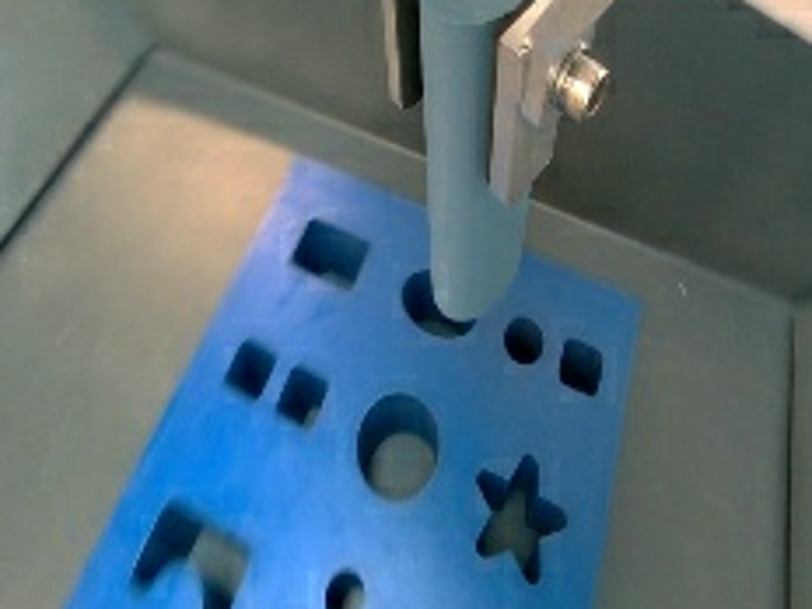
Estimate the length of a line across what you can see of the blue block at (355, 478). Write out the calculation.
Physical size ~ 22.7 cm
Edges: (174, 400), (595, 582)
Size in pixels = sqrt((595 - 174)**2 + (582 - 400)**2) = 459 px
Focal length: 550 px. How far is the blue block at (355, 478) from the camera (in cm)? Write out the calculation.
Distance from the camera = focal length * physical size / size in pixels = 550 * 22.7 / 459 = 27.2 cm
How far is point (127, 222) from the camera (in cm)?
40.1
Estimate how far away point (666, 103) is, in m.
0.339
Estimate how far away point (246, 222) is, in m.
0.402
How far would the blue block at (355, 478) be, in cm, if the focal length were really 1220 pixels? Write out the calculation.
Distance from the camera = focal length * physical size / size in pixels = 1220 * 22.7 / 459 = 60.3 cm
